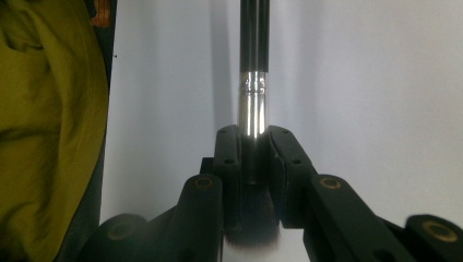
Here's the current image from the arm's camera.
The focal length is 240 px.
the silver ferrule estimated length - 2.4 centimeters
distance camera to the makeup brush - 8.9 centimeters
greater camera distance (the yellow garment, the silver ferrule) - The yellow garment
